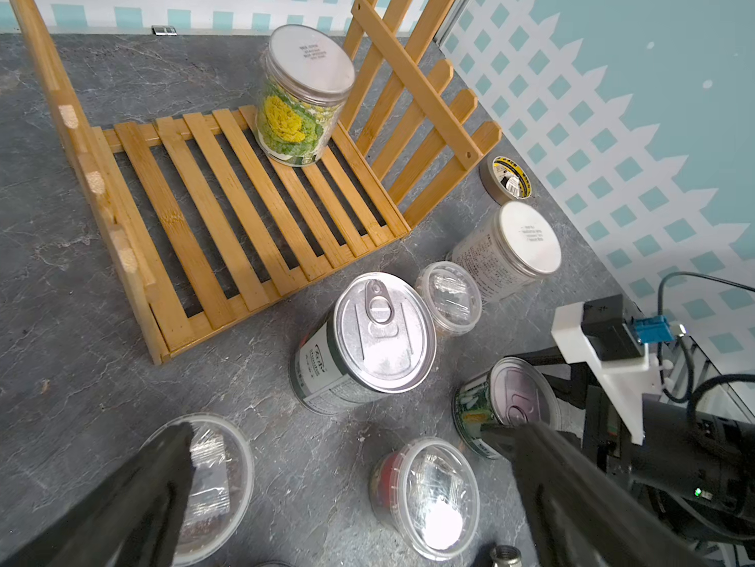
How far forward of the tool tip is the white-lidded jar @ x=509, y=254, along the tool axis?
A: 17.6 centimeters
B: 35.2 centimeters
C: 24.9 centimeters
Answer: C: 24.9 centimeters
Is the tin can @ x=509, y=397 positioned to the left or right of the gripper in this frame?
A: left
B: right
Answer: B: right
By how much, and which way, is the white-lidded jar @ x=509, y=254 off to the side of the gripper?
A: 16.3 centimeters to the left
B: 16.3 centimeters to the right
Answer: B: 16.3 centimeters to the right
What forward advance puts the fingertips level with the tin can @ x=509, y=397?
A: 15.7 centimeters
B: 3.7 centimeters
C: 1.8 centimeters
D: 7.6 centimeters
Answer: A: 15.7 centimeters
